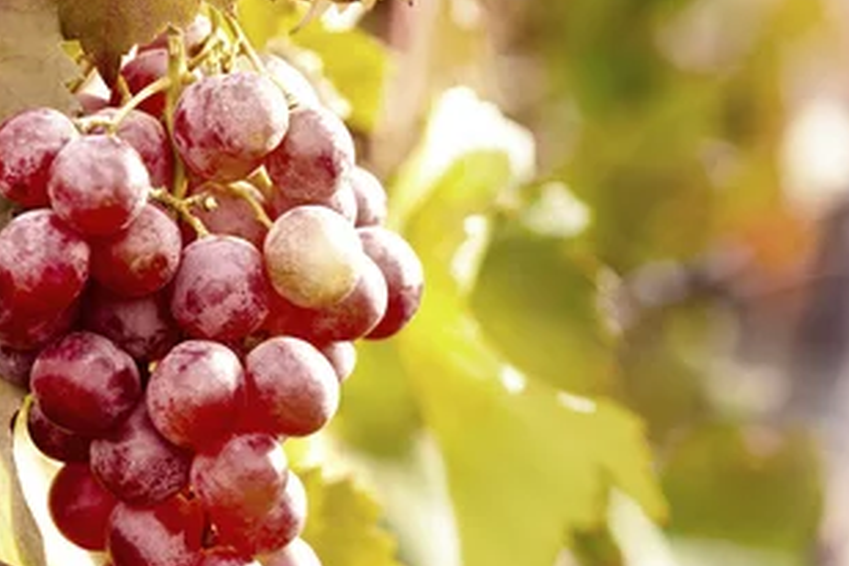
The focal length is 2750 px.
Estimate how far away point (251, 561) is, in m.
0.565
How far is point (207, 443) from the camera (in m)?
0.547
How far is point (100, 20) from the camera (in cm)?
55.8
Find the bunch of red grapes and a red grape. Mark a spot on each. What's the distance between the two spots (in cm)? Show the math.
Bunch of red grapes: at (188, 353), depth ≈ 54.2 cm
Red grape: at (229, 125), depth ≈ 54.7 cm
Difference in the image plane ≈ 4.6 cm
Depth difference = 54.7 − 54.2 = 0.5 cm
Distance = √(difference in the image plane² + depth difference²) = √(4.6² + 0.5²) = 4.6 cm
